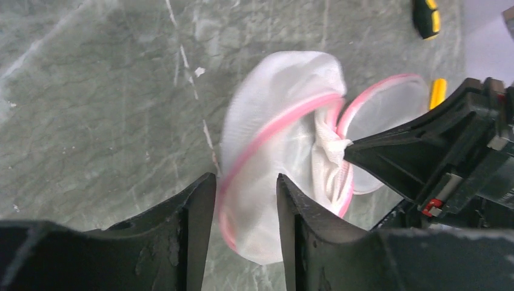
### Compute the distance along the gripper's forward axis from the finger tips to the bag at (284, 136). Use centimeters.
7.4 centimeters

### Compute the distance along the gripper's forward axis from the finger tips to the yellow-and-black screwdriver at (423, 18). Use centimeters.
30.7 centimeters

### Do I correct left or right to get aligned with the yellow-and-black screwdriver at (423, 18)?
Right

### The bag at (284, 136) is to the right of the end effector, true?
Yes

